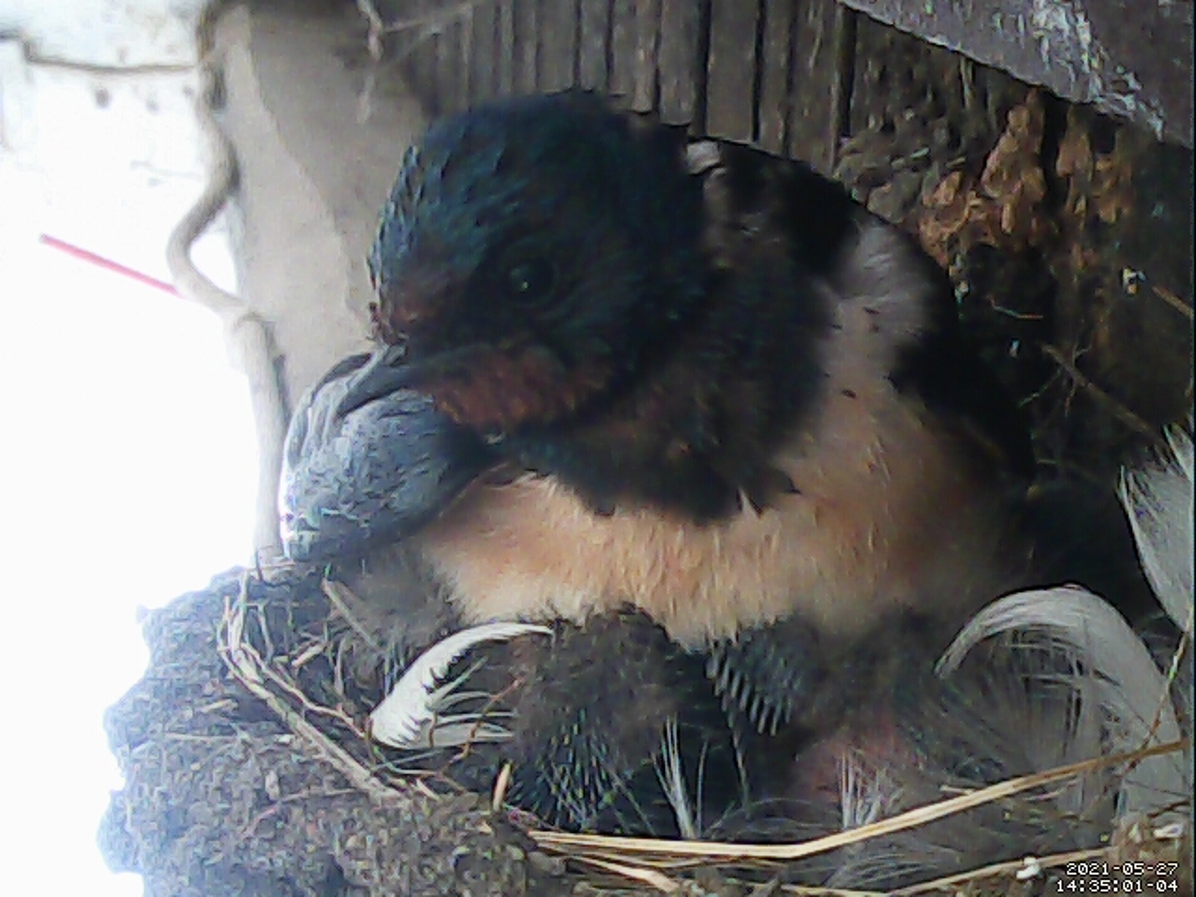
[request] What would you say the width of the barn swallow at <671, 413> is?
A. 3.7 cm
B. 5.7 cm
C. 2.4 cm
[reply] B
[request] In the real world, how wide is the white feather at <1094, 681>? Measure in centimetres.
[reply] 1.3 cm
